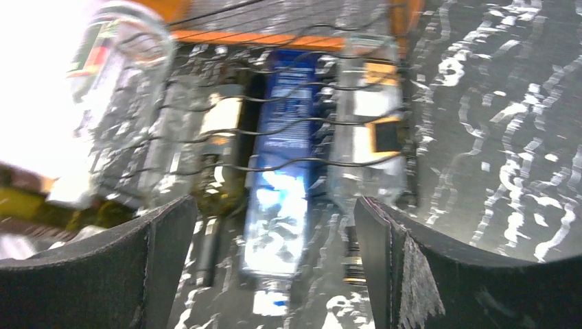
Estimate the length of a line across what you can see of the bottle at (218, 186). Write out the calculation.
Actual size ≈ 27.7 cm
Edges: (201, 286), (239, 71)
Size in the image = √((239 - 201)² + (286 - 71)²) = 218 px
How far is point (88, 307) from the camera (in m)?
0.070
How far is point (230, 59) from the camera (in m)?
0.529
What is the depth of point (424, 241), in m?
0.085
